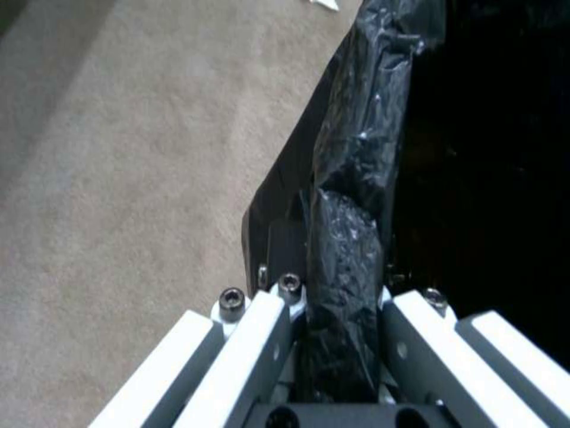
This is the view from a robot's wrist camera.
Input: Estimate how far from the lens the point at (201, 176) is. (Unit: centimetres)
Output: 57.2
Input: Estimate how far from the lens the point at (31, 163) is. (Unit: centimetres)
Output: 49.6
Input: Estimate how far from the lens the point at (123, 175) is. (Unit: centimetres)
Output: 52.9
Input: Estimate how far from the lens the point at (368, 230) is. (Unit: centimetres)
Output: 8.7
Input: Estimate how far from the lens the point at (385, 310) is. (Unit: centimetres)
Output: 8.7
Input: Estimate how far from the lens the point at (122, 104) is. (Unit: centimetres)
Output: 58.7
